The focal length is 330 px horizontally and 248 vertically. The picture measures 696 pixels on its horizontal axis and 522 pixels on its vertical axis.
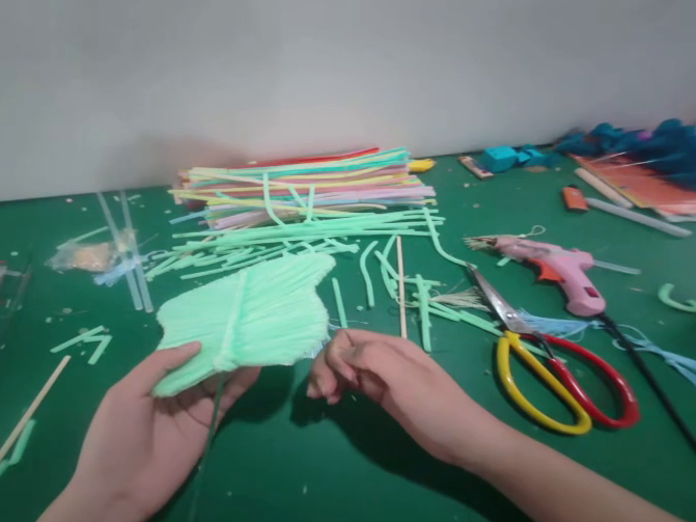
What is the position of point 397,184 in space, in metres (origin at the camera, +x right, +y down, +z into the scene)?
(0.065, -0.141, 0.464)

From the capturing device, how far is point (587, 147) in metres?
0.627

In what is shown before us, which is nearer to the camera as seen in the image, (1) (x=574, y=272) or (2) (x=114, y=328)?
(2) (x=114, y=328)

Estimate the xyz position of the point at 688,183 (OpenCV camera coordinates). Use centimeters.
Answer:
(50.6, -16.0, 57.9)

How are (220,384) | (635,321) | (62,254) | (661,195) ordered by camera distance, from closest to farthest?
(220,384)
(62,254)
(635,321)
(661,195)

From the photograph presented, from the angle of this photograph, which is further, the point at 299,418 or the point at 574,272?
the point at 574,272

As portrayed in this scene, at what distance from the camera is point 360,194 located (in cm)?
45.1

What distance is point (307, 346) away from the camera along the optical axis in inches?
7.92

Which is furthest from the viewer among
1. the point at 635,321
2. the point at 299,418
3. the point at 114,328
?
the point at 635,321

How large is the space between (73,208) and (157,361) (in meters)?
0.399

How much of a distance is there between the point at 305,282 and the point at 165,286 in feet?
0.616

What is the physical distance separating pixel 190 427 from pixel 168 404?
0.080 ft

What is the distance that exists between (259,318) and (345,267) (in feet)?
0.579

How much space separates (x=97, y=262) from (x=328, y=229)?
0.920ft

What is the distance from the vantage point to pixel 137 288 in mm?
343

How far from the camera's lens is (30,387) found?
26.5 centimetres

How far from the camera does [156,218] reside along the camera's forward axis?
0.423 meters

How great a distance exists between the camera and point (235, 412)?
27.5 centimetres

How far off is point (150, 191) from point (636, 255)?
2.170 ft

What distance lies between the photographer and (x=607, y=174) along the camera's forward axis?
23.44 inches

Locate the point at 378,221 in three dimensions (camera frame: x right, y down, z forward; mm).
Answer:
(37, -70, 440)

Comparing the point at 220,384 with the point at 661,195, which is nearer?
the point at 220,384

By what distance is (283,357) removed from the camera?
196 mm
